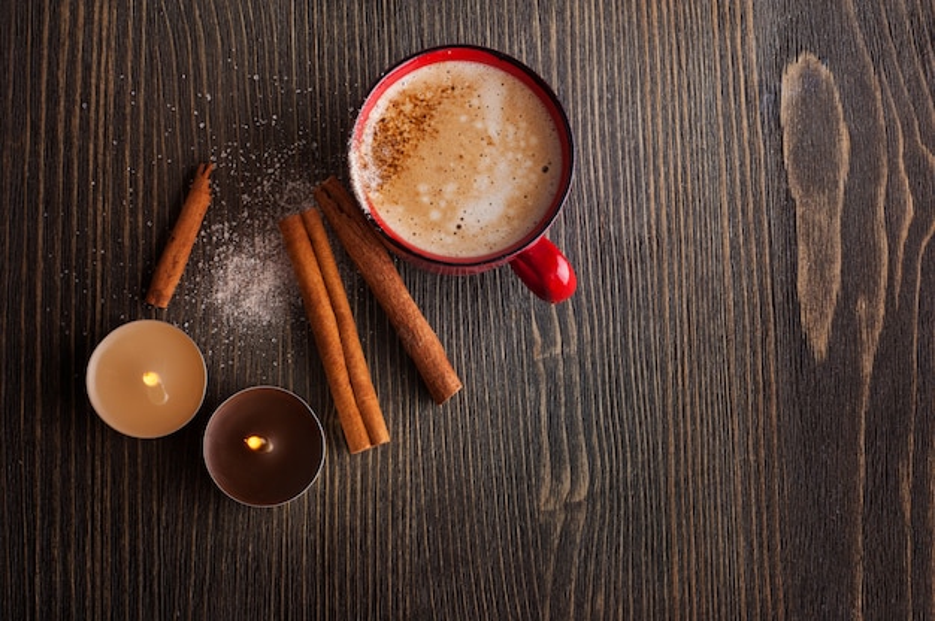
Please tell me the depth of the cinnamon stick at (x=347, y=330) as seen from the camera. -> 19.3 in
camera to the cream colored candle at (x=147, y=379) distance pls -> 18.8 in
What is the Euclidean distance between the red ceramic mug at (x=465, y=164) and the brown candle at (x=263, y=447)? -> 4.5 in
Estimate the distance from the camera to the brown candle at (x=263, y=447). -> 19.0 in
Checking: how far is the cream colored candle at (x=147, y=379) from the point at (x=57, y=224)? -> 2.5 in
Please determine how far apart the cinnamon stick at (x=347, y=330) and the point at (x=474, y=521) are. -> 3.0 in
